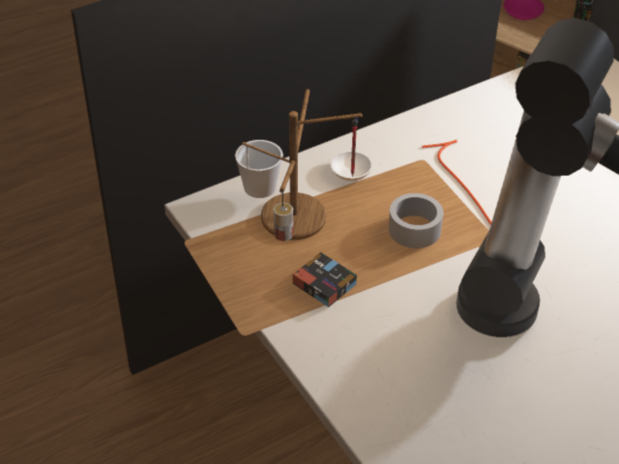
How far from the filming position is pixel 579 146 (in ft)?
5.238

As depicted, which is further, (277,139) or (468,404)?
(277,139)

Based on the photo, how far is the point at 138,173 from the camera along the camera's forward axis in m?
2.520

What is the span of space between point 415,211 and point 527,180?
44.5cm

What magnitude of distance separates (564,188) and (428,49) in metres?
0.724

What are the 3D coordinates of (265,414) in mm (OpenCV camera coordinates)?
(-111, 461, 2859)

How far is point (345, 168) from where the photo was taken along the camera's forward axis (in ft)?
7.292

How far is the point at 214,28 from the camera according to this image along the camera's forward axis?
7.811 feet

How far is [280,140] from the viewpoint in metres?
2.700

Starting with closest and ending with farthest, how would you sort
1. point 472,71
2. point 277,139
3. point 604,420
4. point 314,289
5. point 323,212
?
point 604,420 → point 314,289 → point 323,212 → point 277,139 → point 472,71

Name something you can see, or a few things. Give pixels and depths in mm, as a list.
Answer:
- cup [259,168]: 2145 mm

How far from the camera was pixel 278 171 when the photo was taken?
6.843ft

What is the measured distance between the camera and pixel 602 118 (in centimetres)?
162.3

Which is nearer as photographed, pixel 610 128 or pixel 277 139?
pixel 610 128

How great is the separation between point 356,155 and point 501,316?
49.6 cm

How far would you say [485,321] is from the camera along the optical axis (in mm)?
1900

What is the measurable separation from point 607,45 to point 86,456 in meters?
1.721

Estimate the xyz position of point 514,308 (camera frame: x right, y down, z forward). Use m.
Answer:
(0.337, 0.127, 1.863)
